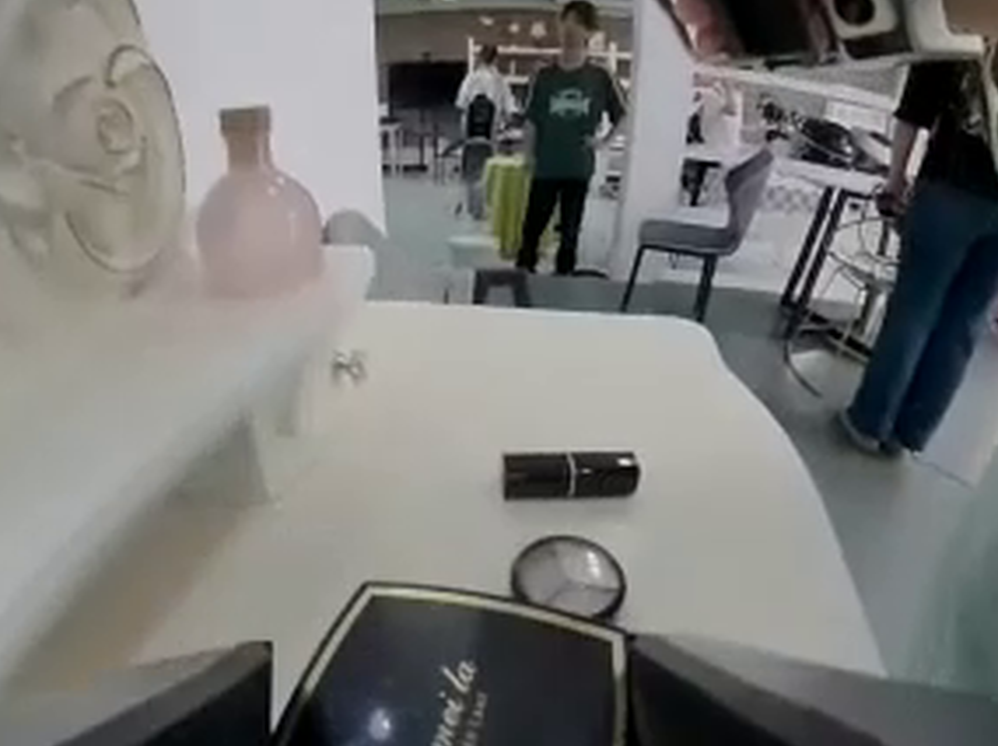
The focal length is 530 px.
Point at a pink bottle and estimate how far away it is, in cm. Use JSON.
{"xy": [257, 222], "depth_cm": 29.1}
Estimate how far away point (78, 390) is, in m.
0.211
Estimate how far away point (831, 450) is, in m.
1.543
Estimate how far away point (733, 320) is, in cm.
239.7
